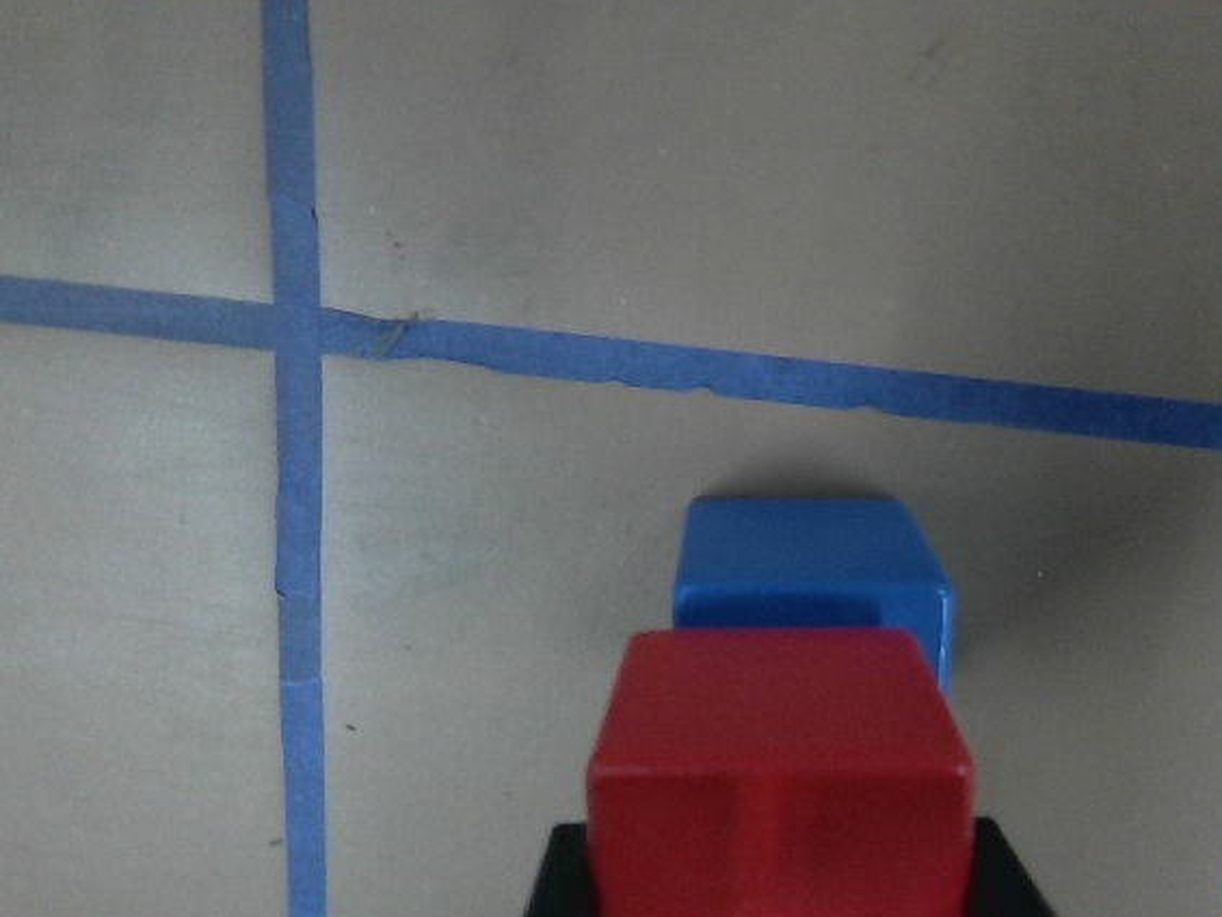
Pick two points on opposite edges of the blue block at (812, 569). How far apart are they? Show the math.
Physical size ≈ 5.4 cm
Endpoints: (682, 538), (955, 604)
Apparent size = √((955 - 682)² + (604 - 538)²) = 281 px
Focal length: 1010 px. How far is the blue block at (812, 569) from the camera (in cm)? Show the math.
Distance from the camera = focal length · physical size / apparent size = 1010 · 5.4 / 281 = 19.4 cm
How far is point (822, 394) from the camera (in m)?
0.212
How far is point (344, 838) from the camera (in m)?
0.251
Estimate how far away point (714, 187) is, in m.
0.199
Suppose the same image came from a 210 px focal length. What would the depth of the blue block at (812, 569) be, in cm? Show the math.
Distance from the camera = focal length · physical size / apparent size = 210 · 5.4 / 281 = 4.0 cm
